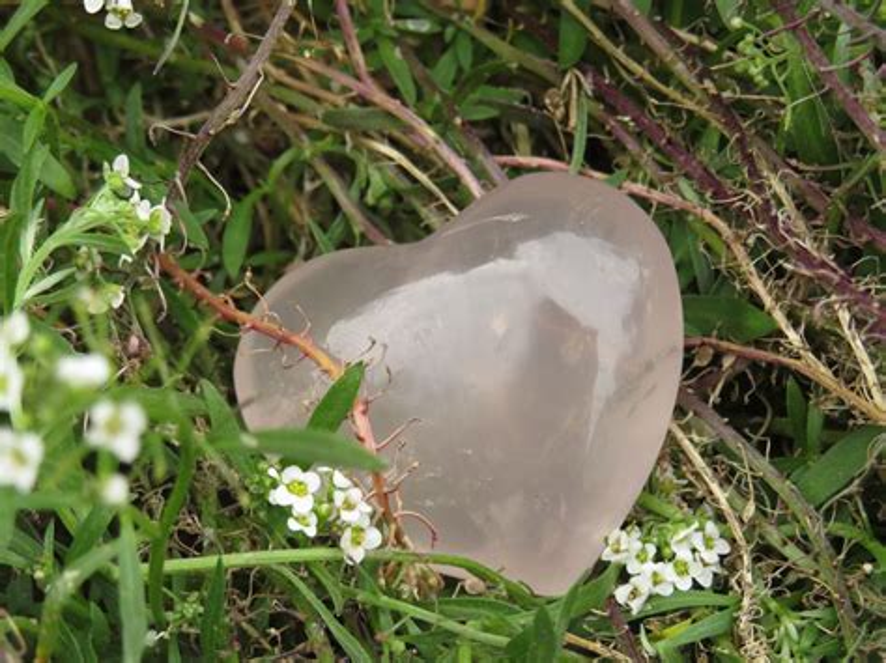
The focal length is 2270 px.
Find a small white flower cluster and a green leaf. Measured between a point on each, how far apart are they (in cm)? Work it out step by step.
Small white flower cluster: pixel (128, 230), depth ≈ 27.0 cm
Green leaf: pixel (305, 447), depth ≈ 22.5 cm
Offset in the image plane ≈ 3.3 cm
Depth offset = 27.0 − 22.5 = 4.5 cm
Distance = √(offset in the image plane² + depth offset²) = √(3.3² + 4.5²) = 5.6 cm
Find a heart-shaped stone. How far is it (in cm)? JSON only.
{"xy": [498, 368], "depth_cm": 28.3}
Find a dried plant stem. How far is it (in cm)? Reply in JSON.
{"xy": [307, 352], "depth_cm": 28.4}
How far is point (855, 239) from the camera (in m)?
0.30
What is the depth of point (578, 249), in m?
0.29
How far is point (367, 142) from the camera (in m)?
0.32
